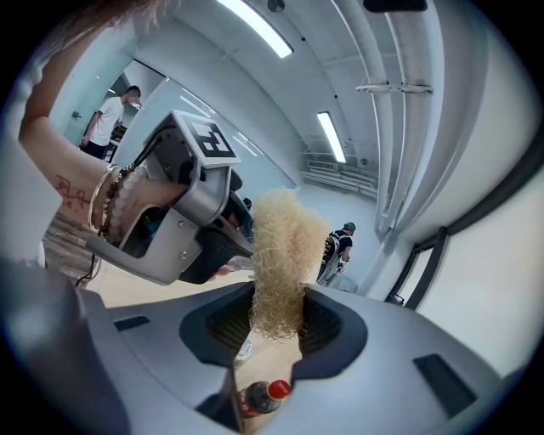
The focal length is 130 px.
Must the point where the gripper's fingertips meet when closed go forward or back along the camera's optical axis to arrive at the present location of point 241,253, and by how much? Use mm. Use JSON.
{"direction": "forward", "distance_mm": 46}

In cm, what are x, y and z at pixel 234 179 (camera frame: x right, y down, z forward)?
(-3.9, -3.9, 12.2)

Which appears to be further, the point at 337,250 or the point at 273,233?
the point at 337,250

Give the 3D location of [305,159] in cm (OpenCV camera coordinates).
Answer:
(103.1, -194.1, 387.1)

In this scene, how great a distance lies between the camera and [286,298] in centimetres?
8.4

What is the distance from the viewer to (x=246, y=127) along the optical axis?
8.303ft

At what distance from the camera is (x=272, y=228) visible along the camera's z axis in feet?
0.301

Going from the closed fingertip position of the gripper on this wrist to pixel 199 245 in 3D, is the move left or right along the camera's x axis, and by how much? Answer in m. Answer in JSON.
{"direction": "left", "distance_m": 0.059}

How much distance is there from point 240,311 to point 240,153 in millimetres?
3247

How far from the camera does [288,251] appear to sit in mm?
91

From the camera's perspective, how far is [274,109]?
101.76 inches

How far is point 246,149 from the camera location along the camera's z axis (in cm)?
280.5

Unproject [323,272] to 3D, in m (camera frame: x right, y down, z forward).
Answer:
(0.776, 0.830, 1.850)

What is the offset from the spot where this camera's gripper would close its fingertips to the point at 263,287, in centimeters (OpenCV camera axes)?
(-0.1, -0.3, -2.0)

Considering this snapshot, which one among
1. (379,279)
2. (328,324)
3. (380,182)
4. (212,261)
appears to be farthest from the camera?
(379,279)

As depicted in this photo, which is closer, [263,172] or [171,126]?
[171,126]

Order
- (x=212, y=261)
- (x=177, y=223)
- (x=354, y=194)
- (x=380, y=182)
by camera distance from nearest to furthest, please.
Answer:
(x=177, y=223) → (x=212, y=261) → (x=380, y=182) → (x=354, y=194)

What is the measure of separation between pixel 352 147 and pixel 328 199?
158.6cm

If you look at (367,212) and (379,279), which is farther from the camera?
(367,212)

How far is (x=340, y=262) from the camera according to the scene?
2017 mm

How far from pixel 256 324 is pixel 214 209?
0.317 ft

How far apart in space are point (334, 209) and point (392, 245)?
173.5 cm

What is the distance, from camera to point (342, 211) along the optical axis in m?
3.225

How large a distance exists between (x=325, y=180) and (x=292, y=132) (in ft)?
5.510

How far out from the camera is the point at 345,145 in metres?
2.500

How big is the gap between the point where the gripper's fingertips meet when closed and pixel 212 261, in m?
0.063

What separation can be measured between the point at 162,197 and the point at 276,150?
3.643 metres
